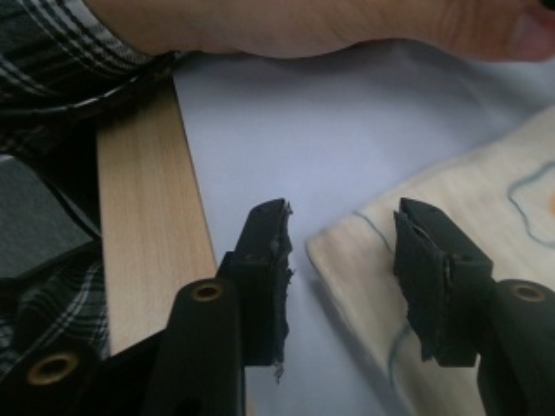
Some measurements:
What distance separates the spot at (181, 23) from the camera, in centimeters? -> ~13.4 centimeters
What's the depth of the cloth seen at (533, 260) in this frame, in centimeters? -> ~9.0 centimeters
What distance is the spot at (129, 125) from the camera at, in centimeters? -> ~17.9 centimeters
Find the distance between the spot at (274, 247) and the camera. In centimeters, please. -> ~7.9 centimeters
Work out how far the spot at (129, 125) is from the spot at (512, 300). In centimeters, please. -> ~16.9 centimeters
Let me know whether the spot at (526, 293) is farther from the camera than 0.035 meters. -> Yes
